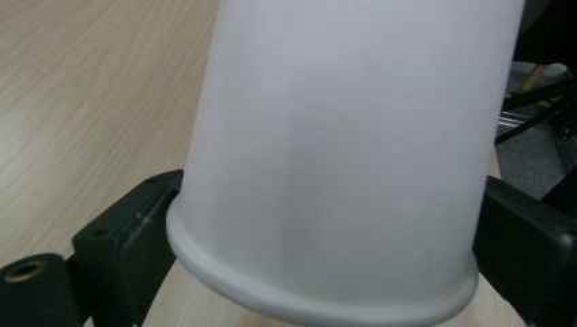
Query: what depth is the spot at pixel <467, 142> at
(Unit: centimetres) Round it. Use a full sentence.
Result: The range from the camera to the spot at pixel <467, 142> is 6 cm.
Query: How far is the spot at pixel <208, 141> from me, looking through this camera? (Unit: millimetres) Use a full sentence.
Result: The spot at pixel <208, 141> appears at a camera distance of 67 mm.
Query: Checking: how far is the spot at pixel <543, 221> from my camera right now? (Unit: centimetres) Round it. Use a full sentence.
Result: The spot at pixel <543, 221> sits 6 cm from the camera.
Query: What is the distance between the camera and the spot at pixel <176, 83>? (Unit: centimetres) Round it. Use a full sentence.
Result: The spot at pixel <176, 83> is at a depth of 28 cm.
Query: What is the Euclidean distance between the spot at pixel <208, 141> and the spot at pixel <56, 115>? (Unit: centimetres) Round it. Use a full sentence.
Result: Taking depth into account, the spot at pixel <208, 141> and the spot at pixel <56, 115> are 25 cm apart.
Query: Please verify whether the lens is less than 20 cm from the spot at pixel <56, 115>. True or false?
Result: false
